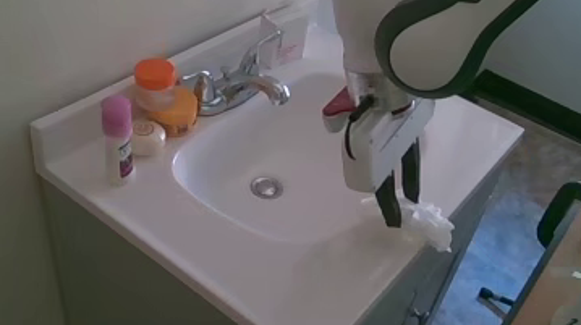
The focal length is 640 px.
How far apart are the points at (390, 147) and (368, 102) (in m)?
0.065
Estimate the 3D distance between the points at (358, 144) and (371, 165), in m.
0.029
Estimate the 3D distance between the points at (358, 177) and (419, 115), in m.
0.146
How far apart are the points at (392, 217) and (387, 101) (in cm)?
17.0
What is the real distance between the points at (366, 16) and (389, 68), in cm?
9.1
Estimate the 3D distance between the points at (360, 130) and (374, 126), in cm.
1.7
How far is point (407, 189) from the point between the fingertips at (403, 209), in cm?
3.1
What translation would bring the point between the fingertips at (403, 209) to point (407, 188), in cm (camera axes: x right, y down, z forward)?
0.7, -2.8, 1.4
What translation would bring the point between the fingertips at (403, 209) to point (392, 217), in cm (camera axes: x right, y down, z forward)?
-2.0, 0.9, -3.3
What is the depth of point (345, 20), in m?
0.682
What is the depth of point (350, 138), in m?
0.696
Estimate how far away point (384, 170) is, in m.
0.743
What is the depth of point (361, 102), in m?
0.732
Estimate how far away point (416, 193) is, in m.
0.861
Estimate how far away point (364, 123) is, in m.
0.715
